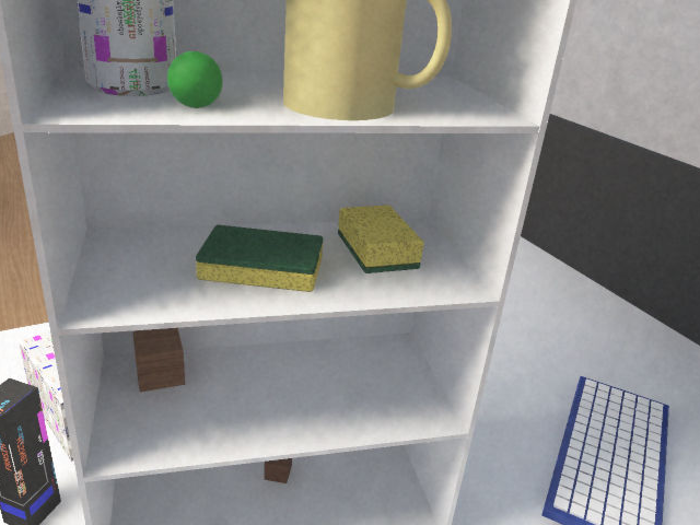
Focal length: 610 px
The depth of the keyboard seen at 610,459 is 82.5 cm.
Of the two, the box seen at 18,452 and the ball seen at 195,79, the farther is the box.
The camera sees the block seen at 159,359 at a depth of 63.0 cm.
